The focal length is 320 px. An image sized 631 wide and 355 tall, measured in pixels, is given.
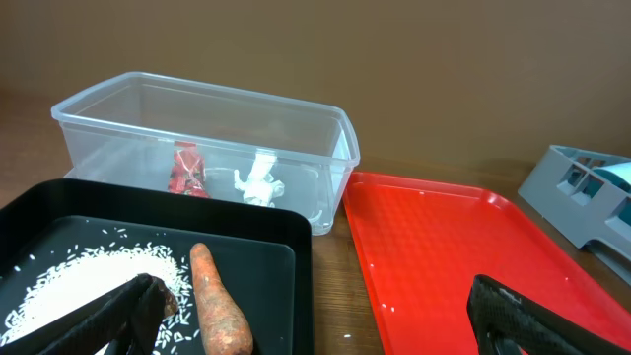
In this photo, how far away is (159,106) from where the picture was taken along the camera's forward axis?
476mm

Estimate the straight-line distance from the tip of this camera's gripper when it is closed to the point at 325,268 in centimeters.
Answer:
25.6

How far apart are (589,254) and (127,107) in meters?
0.703

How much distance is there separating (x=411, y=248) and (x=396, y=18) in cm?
37.0

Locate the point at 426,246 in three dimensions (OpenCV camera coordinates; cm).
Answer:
(14.0, 8.6, 40.6)

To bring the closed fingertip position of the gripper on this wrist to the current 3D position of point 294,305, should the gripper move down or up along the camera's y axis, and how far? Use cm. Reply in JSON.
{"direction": "down", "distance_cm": 8.3}

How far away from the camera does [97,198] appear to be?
32.7 cm

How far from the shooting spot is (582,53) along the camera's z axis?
551 millimetres

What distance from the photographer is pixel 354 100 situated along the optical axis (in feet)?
1.919

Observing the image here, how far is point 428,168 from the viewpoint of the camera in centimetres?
62.4

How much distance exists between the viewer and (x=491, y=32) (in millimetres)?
531

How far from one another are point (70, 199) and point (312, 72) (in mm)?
397

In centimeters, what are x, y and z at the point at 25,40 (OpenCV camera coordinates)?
(-47.9, -22.7, 52.2)

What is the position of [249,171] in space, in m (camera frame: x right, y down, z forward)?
(-0.070, -0.008, 0.337)

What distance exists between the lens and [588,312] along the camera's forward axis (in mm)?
358

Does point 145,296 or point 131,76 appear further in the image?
point 131,76

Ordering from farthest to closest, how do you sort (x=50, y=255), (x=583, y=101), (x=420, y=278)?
(x=583, y=101), (x=420, y=278), (x=50, y=255)

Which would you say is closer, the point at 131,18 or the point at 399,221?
the point at 399,221

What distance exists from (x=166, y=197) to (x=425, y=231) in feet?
1.065

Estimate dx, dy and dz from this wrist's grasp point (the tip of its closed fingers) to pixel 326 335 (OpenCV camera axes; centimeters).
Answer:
(1.0, 10.1, 17.9)

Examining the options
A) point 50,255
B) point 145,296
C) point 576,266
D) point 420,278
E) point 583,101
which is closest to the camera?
point 145,296

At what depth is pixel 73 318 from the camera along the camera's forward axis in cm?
6.7

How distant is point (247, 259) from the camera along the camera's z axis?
0.329 m

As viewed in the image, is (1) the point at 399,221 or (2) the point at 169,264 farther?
(1) the point at 399,221

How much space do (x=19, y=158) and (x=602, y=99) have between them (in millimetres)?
940

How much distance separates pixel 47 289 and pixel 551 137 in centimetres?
79.7

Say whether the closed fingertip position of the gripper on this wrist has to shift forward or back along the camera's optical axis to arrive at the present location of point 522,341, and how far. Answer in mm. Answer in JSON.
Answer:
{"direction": "back", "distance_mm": 24}
